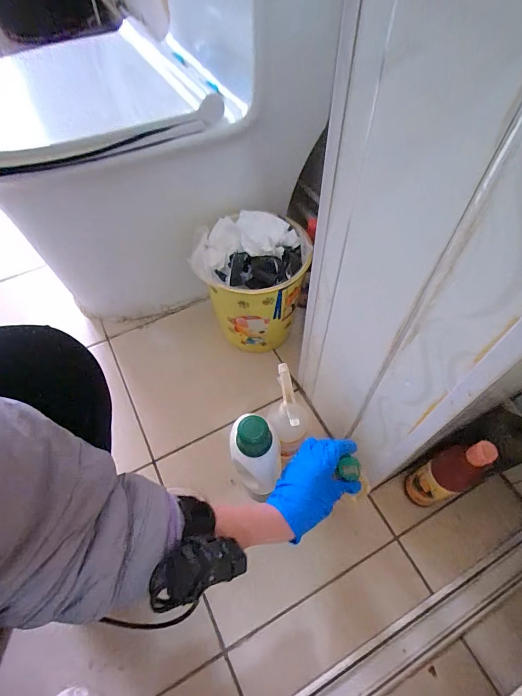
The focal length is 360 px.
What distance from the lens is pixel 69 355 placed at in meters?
0.320

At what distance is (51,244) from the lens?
750 millimetres

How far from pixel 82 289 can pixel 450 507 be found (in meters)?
0.920

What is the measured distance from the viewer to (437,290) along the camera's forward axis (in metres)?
0.299

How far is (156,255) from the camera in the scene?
798 millimetres

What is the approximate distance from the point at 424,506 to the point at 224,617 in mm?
396

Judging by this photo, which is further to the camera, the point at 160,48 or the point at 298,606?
the point at 160,48

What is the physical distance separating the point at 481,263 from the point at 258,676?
0.651 m

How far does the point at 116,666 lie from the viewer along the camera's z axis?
1.787ft

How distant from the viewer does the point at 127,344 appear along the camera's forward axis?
91.5 cm

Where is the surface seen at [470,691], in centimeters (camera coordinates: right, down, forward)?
(31.5, 51.5, 51.8)

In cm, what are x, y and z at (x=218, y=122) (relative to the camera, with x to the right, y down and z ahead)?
(-7.1, -37.3, 61.1)

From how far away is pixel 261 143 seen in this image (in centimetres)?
65.2

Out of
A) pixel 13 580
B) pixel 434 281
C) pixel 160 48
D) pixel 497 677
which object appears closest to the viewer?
pixel 13 580

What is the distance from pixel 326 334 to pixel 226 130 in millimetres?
393

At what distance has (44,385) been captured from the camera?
320 mm

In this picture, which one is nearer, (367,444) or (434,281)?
(434,281)

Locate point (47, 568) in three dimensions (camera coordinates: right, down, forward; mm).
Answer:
(-147, 153, 246)

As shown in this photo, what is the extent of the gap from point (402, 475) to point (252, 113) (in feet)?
2.316

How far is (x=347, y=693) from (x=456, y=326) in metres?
0.579

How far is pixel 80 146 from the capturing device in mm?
543

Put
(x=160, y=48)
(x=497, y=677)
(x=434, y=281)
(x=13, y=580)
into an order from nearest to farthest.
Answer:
(x=13, y=580), (x=434, y=281), (x=497, y=677), (x=160, y=48)

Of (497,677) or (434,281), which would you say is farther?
(497,677)
